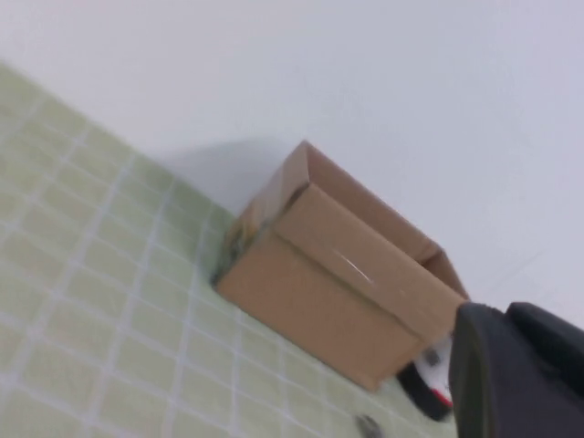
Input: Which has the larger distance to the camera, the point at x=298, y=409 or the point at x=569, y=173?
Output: The point at x=569, y=173
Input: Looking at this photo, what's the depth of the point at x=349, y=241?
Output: 46cm
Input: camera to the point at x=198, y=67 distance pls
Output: 55cm
